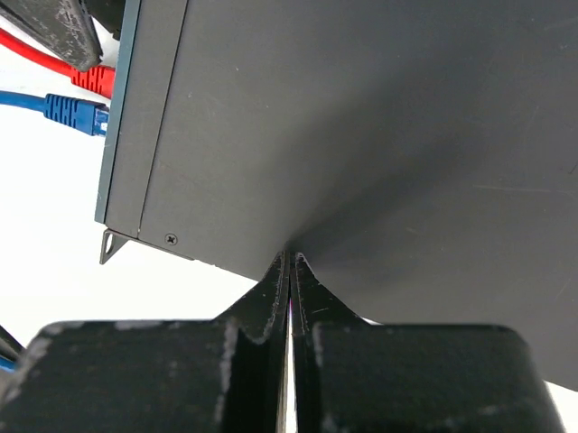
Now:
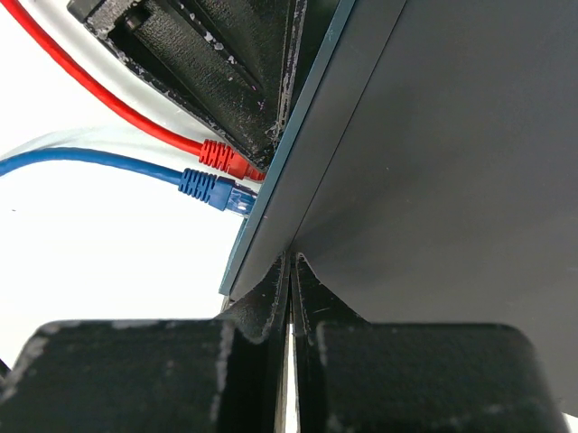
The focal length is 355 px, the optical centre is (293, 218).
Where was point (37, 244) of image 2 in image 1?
[22, 221]
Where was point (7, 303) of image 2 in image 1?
[8, 279]
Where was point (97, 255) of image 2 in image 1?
[75, 227]
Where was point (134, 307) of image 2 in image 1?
[117, 276]
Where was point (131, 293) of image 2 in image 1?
[112, 263]
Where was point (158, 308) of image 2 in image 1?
[140, 276]
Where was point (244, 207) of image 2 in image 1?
moved
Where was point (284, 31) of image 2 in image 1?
out of view
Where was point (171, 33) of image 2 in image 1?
out of view
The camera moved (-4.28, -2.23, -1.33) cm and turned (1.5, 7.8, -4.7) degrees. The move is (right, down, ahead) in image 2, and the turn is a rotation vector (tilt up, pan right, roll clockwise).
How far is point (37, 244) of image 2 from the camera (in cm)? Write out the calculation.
In image 1: (22, 221)
Lens distortion: small
Without the rotation = (22, 221) rotated by (-1.5, -7.8, 4.7) degrees = (-63, 204)
Disparity in x = -63 - 37 = -100 px
Pixels from centre = -63 - 293 = -356 px
Depth = (focal length · move right - pixels from centre · move ahead) / disparity = (355 · (-4.28) - (-356) · (-1.33)) / (-100) = (-1519.4 - 473.48) / (-100) = -1992.88 / (-100) = 19.9 cm
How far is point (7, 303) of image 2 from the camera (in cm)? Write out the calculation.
In image 1: (8, 279)
Lens distortion: small
Without the rotation = (8, 279) rotated by (-1.5, -7.8, 4.7) degrees = (-89, 268)
Disparity in x = -89 - 7 = -96 px
Pixels from centre = -89 - 293 = -382 px
Depth = (focal length · move right - pixels from centre · move ahead) / disparity = (355 · (-4.28) - (-382) · (-1.33)) / (-96) = (-1519.4 - 508.06) / (-96) = -2027.46 / (-96) = 21.1 cm
